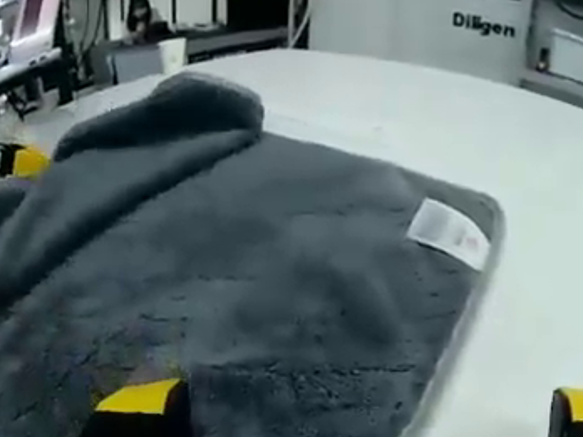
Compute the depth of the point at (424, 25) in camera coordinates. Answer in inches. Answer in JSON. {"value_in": 86.0}
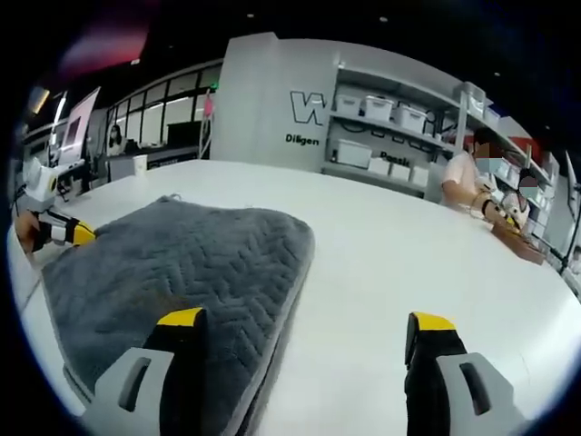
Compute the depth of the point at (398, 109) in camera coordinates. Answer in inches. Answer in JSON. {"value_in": 62.8}
